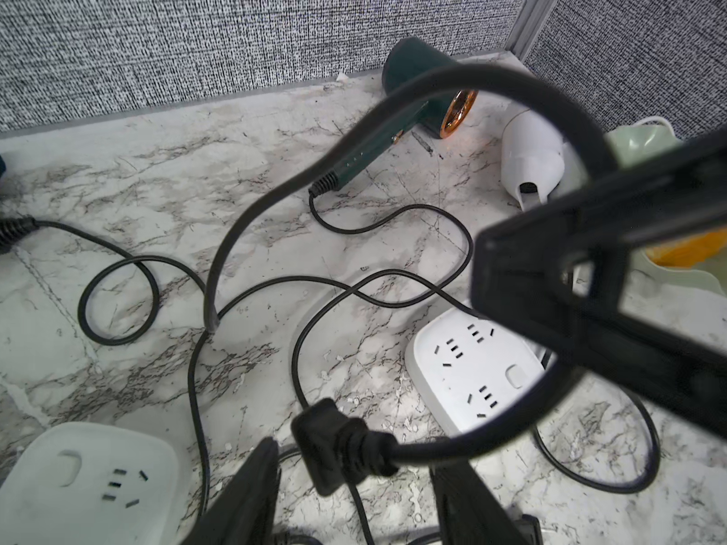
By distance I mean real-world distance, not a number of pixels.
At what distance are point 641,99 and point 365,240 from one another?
0.502m

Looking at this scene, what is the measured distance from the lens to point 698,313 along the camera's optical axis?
35.2 cm

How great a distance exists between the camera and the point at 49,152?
299mm

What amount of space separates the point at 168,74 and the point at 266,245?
263 millimetres

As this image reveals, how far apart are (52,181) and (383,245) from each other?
0.332m

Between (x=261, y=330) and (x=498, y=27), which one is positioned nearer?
(x=261, y=330)

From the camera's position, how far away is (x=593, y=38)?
513mm

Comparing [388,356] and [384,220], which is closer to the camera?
[388,356]

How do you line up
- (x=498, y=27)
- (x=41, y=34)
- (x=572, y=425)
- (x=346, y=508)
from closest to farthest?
(x=346, y=508) < (x=572, y=425) < (x=41, y=34) < (x=498, y=27)

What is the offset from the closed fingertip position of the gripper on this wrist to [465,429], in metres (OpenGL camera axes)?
(0.078, -0.056, -0.130)

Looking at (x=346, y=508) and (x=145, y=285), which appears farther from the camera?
(x=145, y=285)

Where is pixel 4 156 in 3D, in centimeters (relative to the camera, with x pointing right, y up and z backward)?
(-35.7, 10.8, -28.8)

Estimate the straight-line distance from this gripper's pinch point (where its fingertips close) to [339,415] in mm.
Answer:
11

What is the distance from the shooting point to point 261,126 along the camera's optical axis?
37.1cm

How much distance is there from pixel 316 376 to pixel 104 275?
20.0 centimetres

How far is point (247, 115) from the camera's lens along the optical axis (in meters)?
0.376

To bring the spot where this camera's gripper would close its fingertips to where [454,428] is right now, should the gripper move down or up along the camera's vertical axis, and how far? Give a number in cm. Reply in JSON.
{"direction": "down", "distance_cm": 5.8}

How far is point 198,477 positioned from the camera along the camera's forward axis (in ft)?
0.674

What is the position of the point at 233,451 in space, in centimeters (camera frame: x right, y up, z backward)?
(-9.5, -12.3, -21.6)

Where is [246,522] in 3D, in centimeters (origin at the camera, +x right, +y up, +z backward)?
(-2.9, -5.7, -7.2)

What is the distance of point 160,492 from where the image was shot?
17.7cm

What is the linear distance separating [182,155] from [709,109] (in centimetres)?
67.5

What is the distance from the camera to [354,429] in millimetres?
85

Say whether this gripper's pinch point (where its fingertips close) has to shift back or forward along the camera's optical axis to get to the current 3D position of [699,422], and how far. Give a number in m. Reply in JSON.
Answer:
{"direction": "back", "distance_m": 0.056}

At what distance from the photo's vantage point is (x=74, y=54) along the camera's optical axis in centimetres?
31.9

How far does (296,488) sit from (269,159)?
0.997 feet

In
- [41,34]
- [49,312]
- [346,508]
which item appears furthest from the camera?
[41,34]
